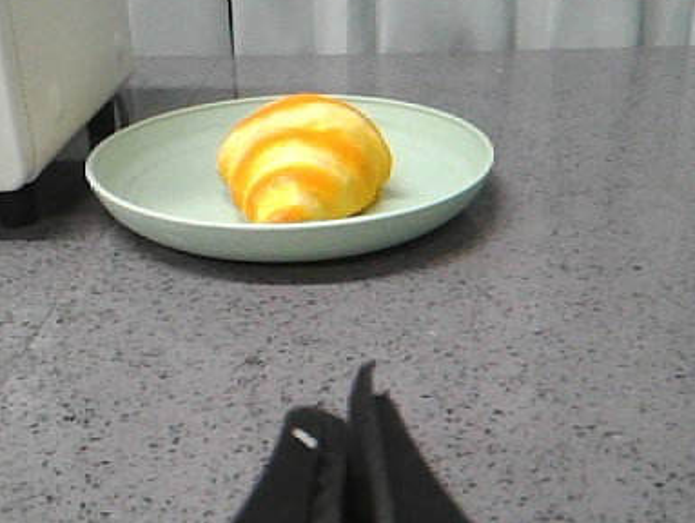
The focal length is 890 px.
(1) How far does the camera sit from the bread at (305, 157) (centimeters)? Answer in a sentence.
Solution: The bread at (305, 157) lies at roughly 39.1 centimeters from the camera.
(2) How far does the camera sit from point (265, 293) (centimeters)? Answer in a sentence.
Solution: Point (265, 293) lies at roughly 36.0 centimeters from the camera.
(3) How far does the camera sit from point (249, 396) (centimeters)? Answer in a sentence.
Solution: Point (249, 396) lies at roughly 29.4 centimeters from the camera.
